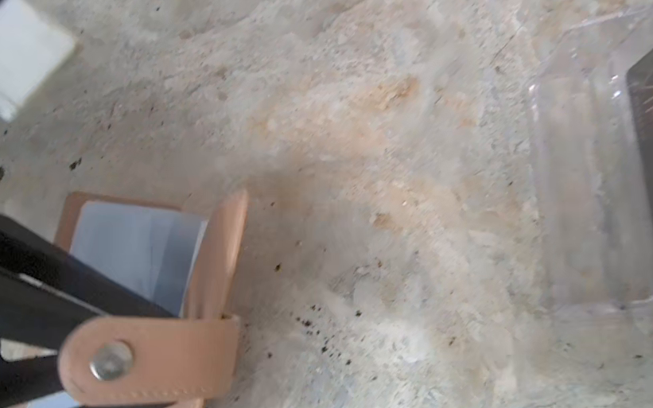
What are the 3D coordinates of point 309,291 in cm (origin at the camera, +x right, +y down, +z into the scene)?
(-0.6, 3.7, 26.4)

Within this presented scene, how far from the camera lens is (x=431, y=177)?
252mm

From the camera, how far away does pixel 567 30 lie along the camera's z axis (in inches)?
9.48

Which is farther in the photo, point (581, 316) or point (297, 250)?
point (297, 250)

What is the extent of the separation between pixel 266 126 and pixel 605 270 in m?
0.179

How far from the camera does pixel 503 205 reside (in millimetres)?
237

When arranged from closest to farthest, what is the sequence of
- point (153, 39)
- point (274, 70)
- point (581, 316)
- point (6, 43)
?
point (6, 43) < point (581, 316) < point (274, 70) < point (153, 39)

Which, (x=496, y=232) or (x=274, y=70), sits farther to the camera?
(x=274, y=70)

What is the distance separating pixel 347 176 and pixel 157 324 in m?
0.118

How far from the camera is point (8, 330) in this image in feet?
0.568

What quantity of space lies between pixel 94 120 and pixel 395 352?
0.690ft

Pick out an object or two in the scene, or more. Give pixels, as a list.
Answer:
- clear plastic box [591,153]

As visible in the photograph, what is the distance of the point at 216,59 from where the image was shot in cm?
31.1

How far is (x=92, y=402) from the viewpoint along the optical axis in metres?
0.166

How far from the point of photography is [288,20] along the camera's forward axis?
30.0 centimetres

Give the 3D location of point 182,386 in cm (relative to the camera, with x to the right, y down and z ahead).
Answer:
(-4.1, 5.1, 18.2)

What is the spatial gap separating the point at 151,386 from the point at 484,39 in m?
0.198

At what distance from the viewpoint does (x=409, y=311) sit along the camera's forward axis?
24.4cm
